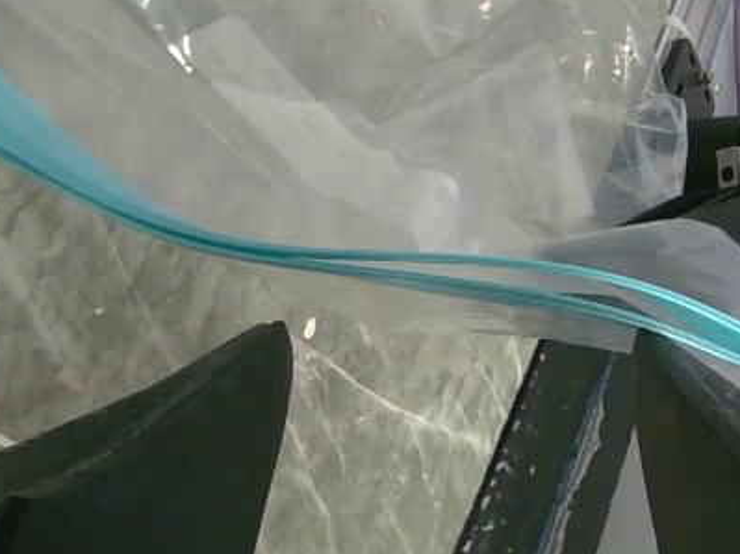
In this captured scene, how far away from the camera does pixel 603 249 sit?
23.0cm

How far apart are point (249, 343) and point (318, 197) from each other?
0.594 ft

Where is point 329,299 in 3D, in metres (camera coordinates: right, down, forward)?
(-0.015, 0.008, 0.317)

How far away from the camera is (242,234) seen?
0.29m

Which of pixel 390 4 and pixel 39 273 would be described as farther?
pixel 390 4

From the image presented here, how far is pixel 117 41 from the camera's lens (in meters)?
0.26

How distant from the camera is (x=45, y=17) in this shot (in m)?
0.24

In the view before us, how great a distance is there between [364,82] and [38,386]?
0.547 feet

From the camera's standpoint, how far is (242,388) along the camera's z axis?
0.420 feet

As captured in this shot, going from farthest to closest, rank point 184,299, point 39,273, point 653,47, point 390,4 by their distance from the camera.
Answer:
1. point 653,47
2. point 390,4
3. point 184,299
4. point 39,273

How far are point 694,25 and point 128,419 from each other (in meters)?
0.57

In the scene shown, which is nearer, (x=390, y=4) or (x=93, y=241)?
(x=93, y=241)

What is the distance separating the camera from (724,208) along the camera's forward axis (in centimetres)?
23.5

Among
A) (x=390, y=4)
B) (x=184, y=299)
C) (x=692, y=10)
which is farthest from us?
(x=692, y=10)

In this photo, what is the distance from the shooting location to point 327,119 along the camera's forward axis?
315 mm

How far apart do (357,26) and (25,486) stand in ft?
0.90

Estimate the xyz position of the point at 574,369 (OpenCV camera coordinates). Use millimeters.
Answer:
(115, 52, 442)

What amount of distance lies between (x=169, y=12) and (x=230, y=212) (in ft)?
0.22

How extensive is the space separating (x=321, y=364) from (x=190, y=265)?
2.69 inches

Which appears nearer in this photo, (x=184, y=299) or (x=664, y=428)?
(x=664, y=428)

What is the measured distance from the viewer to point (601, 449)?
457mm

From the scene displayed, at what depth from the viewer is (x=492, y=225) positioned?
1.257ft

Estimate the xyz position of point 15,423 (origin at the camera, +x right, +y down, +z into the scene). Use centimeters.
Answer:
(-9.6, 4.0, 23.7)
